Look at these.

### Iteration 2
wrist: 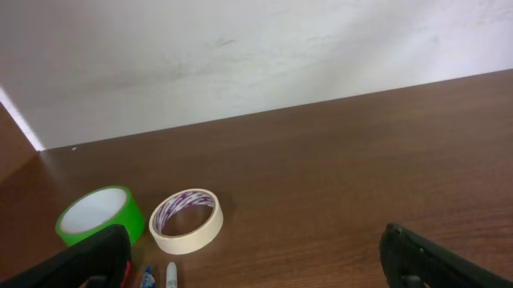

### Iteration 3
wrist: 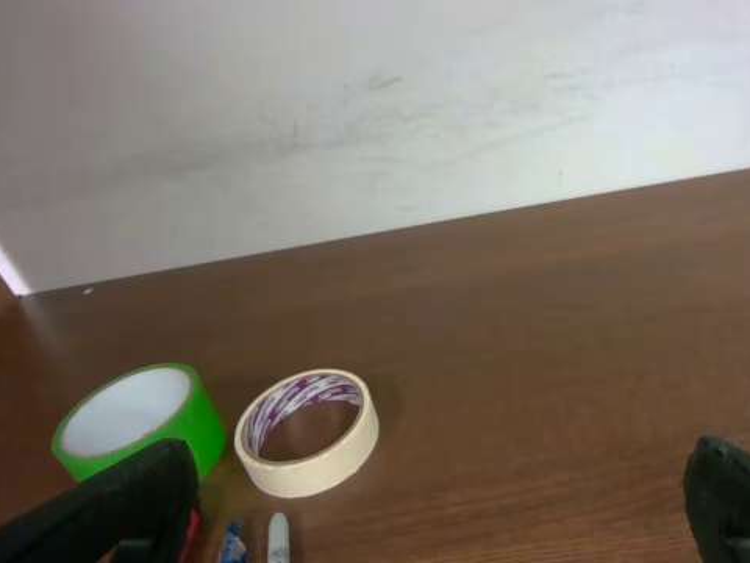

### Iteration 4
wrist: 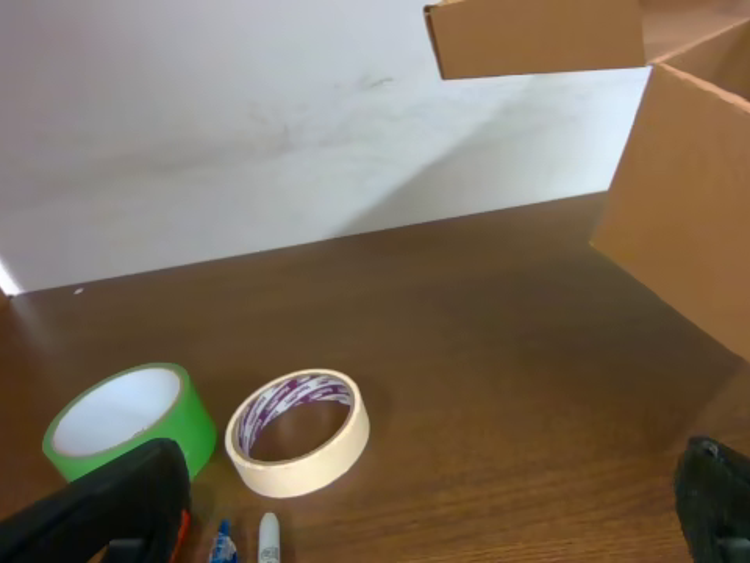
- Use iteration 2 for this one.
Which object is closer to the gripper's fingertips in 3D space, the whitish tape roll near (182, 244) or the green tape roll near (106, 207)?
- The whitish tape roll.
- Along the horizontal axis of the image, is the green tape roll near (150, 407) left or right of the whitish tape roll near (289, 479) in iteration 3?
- Left.
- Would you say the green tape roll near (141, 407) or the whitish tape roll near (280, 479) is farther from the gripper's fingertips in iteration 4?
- The green tape roll.
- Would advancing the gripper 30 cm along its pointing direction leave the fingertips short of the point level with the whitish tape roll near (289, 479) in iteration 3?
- No.
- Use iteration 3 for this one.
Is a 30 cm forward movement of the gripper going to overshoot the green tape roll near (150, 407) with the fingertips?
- Yes.
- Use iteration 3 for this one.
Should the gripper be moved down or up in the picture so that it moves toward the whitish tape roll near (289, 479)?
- Down.
